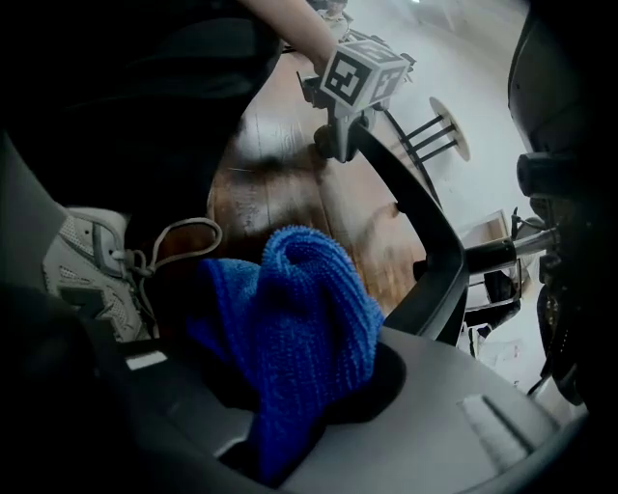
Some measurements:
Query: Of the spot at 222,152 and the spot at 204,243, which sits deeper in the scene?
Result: The spot at 222,152.
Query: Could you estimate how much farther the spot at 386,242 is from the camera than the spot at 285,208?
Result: About 14 cm.
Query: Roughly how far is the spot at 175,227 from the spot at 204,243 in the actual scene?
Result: About 3 cm.
